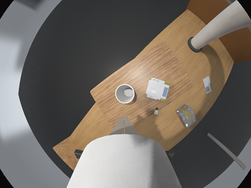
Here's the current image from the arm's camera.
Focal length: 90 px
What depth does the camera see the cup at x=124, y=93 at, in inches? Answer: 17 inches
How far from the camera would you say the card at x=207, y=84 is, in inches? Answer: 14 inches
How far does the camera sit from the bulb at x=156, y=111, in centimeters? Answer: 40 centimeters
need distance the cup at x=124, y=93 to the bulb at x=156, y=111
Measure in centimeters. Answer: 17 centimeters
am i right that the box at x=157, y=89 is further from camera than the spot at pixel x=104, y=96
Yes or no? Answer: no
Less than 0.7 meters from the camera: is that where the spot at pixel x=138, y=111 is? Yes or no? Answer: yes
